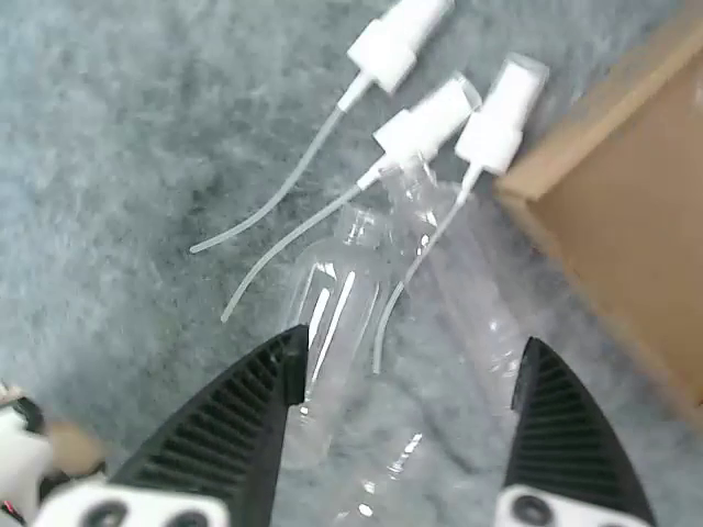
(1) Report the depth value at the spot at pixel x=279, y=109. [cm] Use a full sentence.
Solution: The spot at pixel x=279, y=109 sits 21.1 cm from the camera.
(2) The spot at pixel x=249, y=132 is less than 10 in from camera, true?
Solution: yes
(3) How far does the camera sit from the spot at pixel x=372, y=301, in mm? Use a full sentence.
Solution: Along the camera's viewing axis, the spot at pixel x=372, y=301 is 229 mm out.
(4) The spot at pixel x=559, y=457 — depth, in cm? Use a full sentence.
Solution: The spot at pixel x=559, y=457 is at a depth of 8.7 cm.
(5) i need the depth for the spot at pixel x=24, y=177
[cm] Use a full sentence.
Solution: The spot at pixel x=24, y=177 appears at a camera distance of 21.9 cm.
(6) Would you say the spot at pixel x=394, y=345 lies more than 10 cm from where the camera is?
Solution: yes
